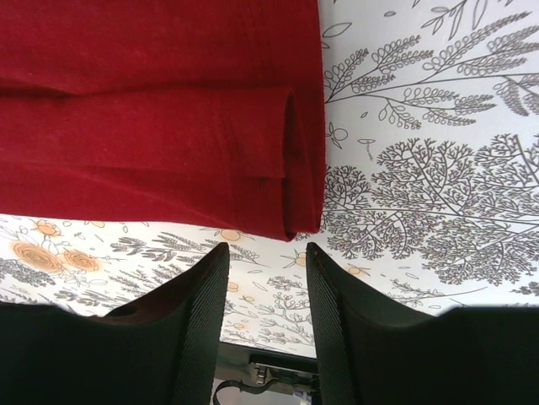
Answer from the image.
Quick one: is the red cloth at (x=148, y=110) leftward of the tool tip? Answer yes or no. yes
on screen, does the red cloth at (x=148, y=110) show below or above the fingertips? above
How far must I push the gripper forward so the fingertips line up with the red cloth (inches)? 1.1
